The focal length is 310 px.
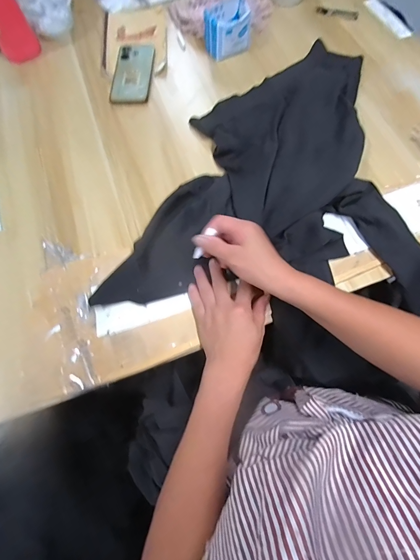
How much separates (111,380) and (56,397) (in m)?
0.071

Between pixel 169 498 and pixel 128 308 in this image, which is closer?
pixel 169 498

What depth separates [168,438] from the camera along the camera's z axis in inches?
17.36

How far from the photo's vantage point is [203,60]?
2.238 feet

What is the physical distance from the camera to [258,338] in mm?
395

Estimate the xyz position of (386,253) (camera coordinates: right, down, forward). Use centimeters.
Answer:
(26.0, -4.0, 45.0)

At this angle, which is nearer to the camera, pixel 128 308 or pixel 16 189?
pixel 128 308

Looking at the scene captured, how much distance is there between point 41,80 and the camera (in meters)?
0.658

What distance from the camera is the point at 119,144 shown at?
582 mm

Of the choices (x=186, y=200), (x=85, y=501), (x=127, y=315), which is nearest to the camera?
(x=127, y=315)

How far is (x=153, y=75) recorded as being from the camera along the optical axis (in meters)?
0.659

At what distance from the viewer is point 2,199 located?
54.3 centimetres

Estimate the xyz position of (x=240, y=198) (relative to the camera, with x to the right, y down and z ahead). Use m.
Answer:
(0.047, -0.127, 0.473)

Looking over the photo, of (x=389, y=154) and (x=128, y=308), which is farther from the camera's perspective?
(x=389, y=154)

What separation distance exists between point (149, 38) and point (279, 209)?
57.0 centimetres

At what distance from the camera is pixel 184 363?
0.473m

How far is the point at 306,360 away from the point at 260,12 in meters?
0.779

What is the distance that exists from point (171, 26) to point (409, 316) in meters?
0.811

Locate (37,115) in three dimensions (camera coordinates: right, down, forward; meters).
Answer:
(-0.351, -0.333, 0.621)

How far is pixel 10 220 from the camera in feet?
1.707

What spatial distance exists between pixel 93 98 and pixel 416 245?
660 millimetres

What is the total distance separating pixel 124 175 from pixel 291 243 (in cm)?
32.4

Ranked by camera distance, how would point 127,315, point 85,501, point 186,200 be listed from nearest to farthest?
point 127,315
point 186,200
point 85,501
